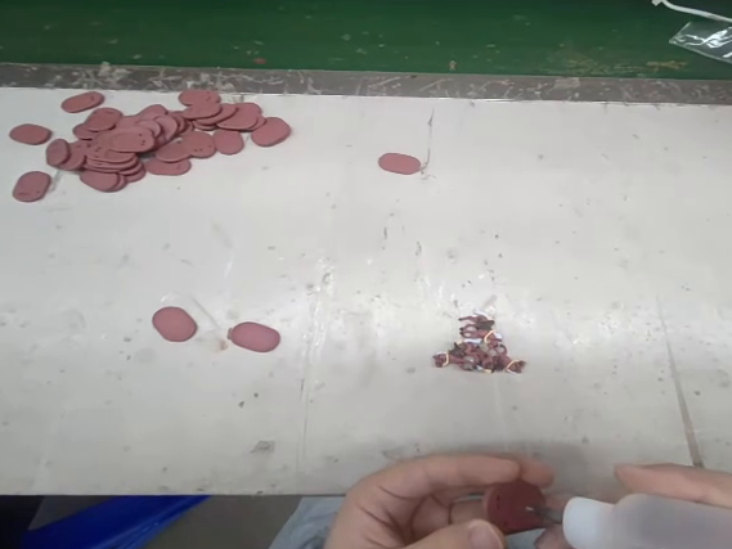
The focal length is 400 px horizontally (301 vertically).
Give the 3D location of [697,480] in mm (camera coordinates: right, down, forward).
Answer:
(108, 90, 120)

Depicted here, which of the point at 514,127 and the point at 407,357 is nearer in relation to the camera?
the point at 407,357

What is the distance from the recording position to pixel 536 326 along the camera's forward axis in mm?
275

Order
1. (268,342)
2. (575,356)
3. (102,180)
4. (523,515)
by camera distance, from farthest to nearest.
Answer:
(102,180)
(268,342)
(575,356)
(523,515)

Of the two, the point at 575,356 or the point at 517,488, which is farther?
the point at 575,356

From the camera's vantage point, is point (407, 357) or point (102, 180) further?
point (102, 180)

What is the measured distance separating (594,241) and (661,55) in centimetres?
27.7

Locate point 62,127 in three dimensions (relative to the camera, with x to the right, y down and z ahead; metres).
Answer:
(-0.252, -0.167, 0.383)

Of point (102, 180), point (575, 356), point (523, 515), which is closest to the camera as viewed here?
point (523, 515)

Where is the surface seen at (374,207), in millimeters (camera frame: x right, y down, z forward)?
(8, -72, 322)

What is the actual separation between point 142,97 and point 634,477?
48.6 cm

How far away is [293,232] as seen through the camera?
328 millimetres

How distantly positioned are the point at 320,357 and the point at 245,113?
0.28m

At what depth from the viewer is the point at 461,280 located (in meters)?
0.30

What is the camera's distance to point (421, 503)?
8.41 inches

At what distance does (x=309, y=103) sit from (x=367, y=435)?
35.4cm

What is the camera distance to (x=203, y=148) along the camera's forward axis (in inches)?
14.14

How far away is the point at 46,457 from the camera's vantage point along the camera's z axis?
1.018 ft

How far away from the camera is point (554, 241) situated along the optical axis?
294 mm

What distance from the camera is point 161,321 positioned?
1.062ft

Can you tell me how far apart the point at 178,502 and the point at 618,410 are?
94.8 centimetres

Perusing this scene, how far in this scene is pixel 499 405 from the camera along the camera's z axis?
267 mm

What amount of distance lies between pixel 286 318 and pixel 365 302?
0.190ft
